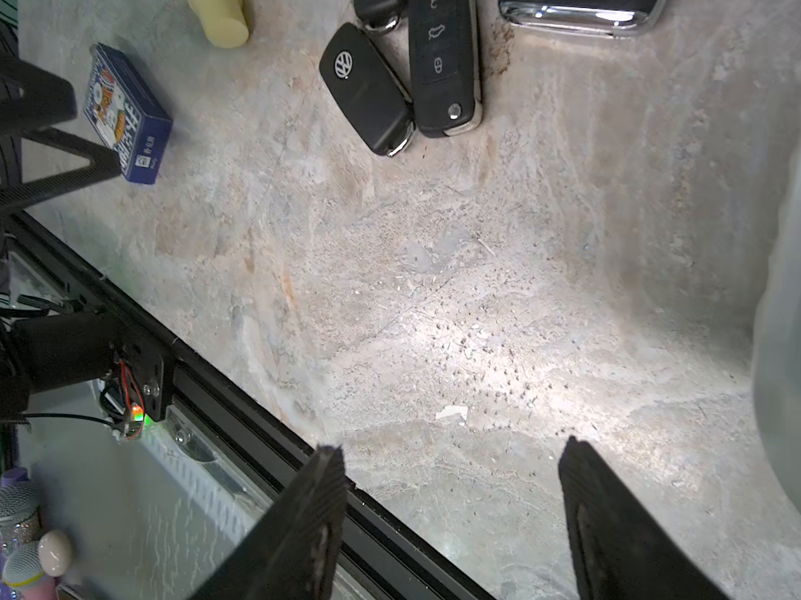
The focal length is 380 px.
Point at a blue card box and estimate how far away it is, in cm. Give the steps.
Position in the image: (126, 111)
Opposite edges: (92, 61), (159, 168)
Span in the image = √((159 - 92)² + (168 - 61)²) = 126 px
True span ≈ 10.8 cm
Distance from the camera = focal length × true span / span in the image = 380 × 10.8 / 126 = 32.6 cm
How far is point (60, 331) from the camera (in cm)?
31.9
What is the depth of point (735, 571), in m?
0.153
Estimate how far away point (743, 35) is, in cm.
14.3
